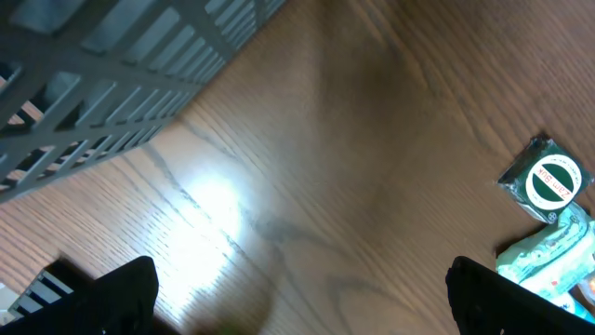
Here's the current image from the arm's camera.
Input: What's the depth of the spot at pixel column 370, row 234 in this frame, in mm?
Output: 322 mm
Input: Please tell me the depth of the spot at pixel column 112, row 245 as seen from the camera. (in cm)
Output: 31.0 cm
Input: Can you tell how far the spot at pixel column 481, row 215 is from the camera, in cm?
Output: 32.5 cm
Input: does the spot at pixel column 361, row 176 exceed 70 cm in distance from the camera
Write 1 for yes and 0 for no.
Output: 0
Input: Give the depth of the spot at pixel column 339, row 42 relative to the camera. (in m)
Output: 0.291 m
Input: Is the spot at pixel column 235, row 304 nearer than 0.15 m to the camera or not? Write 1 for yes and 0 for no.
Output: 0
